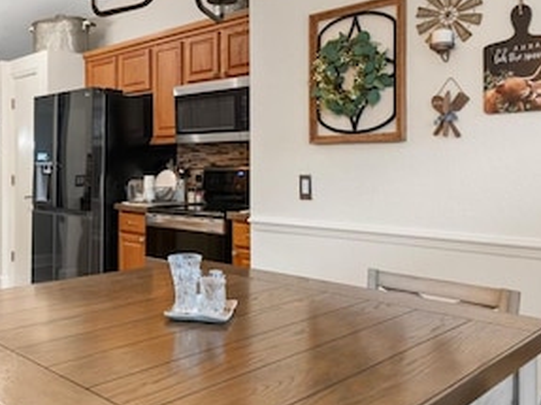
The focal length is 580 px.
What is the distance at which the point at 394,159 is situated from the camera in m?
2.56

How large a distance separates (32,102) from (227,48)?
2078mm

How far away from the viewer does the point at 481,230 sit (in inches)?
92.7

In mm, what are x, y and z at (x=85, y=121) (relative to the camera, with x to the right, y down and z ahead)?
(-1407, -616, 4193)

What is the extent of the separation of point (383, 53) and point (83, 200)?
8.57 feet

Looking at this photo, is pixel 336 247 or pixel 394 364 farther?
pixel 336 247

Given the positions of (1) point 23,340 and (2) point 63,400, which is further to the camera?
(1) point 23,340

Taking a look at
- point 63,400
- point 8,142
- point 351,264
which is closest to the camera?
point 63,400

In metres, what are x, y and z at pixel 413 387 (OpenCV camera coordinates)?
(0.21, 0.28, 0.95)

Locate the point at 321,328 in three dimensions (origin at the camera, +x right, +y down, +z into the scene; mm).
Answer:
(96, 259, 1254)

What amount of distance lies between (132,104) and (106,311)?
327cm

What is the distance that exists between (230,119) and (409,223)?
1521 millimetres

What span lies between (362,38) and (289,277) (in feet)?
4.24

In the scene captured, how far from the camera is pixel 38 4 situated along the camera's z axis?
16.6 feet

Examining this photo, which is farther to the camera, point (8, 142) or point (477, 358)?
point (8, 142)

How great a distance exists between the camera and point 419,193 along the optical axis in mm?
2500

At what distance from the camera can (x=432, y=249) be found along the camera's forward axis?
8.08 feet

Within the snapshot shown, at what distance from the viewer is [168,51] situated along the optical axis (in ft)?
13.7

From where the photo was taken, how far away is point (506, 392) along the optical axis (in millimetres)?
1232

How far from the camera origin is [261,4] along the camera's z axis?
116 inches

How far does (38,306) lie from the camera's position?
131cm

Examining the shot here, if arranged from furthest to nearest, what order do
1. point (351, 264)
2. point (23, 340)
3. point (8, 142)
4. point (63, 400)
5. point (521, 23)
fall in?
point (8, 142)
point (351, 264)
point (521, 23)
point (23, 340)
point (63, 400)

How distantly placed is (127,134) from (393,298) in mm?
3167
